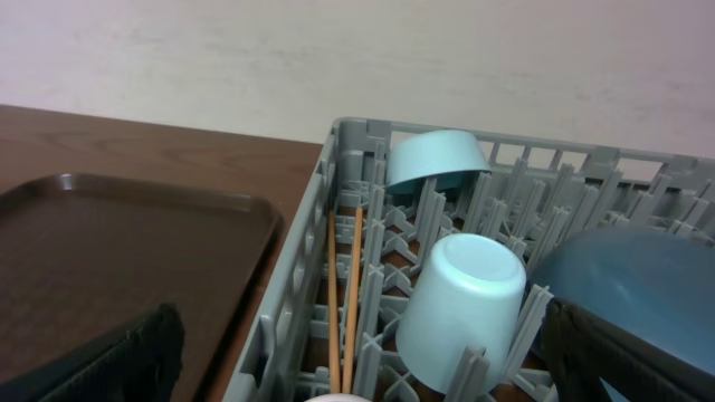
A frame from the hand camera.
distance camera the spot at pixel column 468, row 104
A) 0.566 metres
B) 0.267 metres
A)
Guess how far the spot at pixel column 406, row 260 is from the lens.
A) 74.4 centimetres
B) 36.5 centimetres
B)
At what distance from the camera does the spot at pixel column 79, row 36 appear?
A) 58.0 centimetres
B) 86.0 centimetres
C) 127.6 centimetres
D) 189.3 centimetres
A)
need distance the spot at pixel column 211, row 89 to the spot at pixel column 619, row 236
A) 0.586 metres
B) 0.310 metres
A)
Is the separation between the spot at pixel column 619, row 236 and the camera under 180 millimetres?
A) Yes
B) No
B)
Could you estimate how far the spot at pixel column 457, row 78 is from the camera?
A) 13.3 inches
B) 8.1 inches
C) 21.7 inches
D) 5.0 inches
C)
